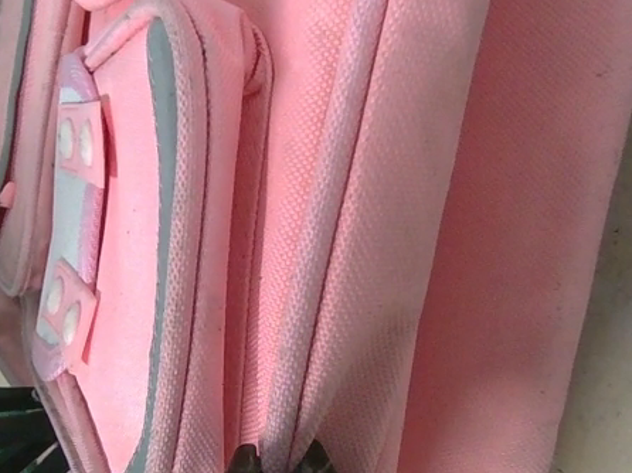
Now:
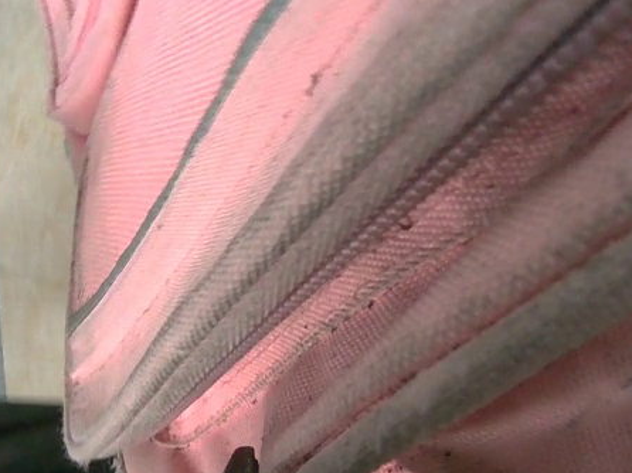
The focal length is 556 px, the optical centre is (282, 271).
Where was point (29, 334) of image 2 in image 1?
out of view
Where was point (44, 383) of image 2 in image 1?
out of view
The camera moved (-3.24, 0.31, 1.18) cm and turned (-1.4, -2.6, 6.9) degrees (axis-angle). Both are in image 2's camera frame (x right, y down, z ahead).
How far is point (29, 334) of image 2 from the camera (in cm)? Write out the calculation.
In image 1: out of view, so can't triangulate
Depth ~ 57.5 cm
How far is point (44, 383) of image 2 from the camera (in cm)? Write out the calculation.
In image 1: out of view, so can't triangulate
Depth ~ 54.7 cm
